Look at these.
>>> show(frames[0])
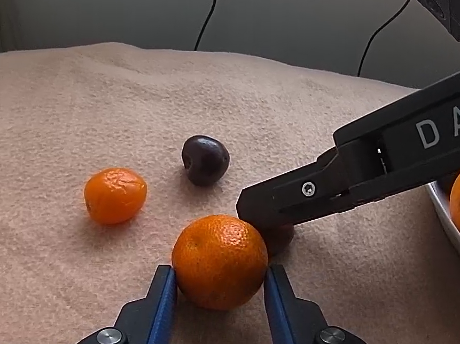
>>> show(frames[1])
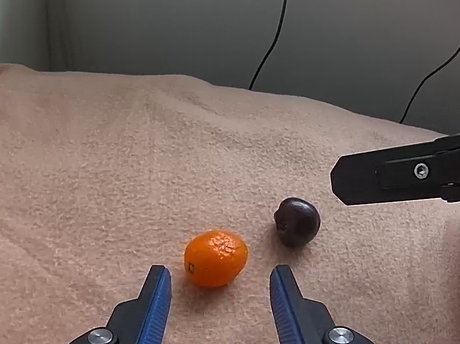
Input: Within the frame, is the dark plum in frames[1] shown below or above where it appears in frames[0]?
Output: below
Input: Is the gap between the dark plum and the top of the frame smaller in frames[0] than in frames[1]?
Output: yes
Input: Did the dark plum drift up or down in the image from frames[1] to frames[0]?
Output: up
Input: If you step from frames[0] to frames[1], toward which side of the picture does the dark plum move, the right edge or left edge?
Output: right edge
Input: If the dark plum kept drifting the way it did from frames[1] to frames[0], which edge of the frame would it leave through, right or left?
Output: left
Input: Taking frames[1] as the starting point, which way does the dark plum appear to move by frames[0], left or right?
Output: left
